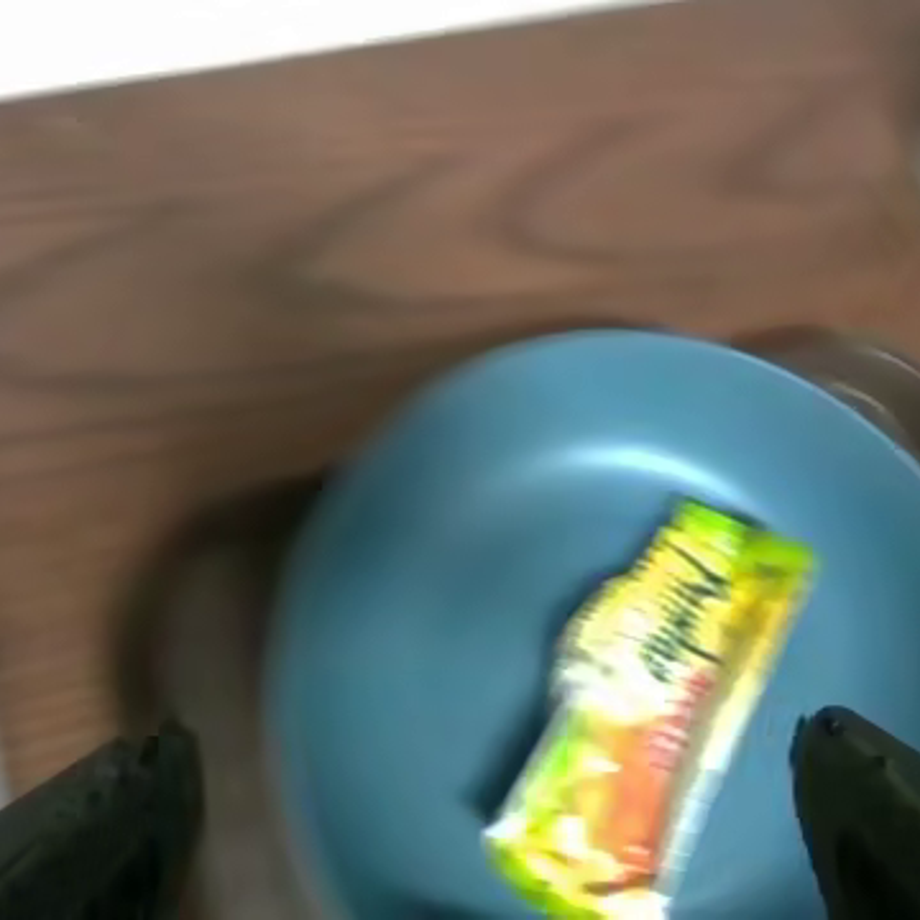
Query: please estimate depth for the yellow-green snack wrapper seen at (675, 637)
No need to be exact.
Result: Its depth is about 246mm.
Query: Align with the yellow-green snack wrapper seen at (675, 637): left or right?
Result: From what I can see, right.
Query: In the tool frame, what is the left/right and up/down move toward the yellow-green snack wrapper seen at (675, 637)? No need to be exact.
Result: It's 55mm right and 83mm down in the gripper's frame.
